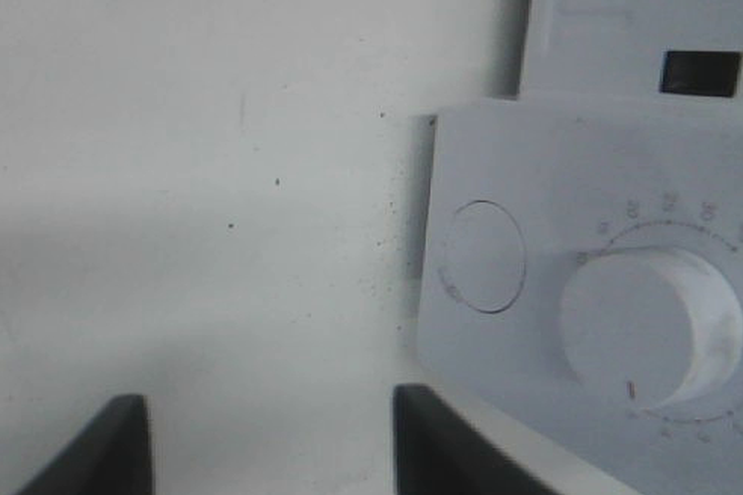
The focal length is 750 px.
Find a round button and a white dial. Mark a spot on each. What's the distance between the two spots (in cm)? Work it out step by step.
Round button: pixel (485, 254), depth ~ 23.2 cm
White dial: pixel (654, 334), depth ~ 16.7 cm
Offset across the image ~ 2.4 cm
Depth offset = 23.2 - 16.7 = 6.5 cm
Straight-line distance = sqrt(offset across the image**2 + depth offset**2) = sqrt(2.4**2 + 6.5**2) = 6.9 cm
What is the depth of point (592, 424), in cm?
20.2
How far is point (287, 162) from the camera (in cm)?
24.4
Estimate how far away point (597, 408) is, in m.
0.200
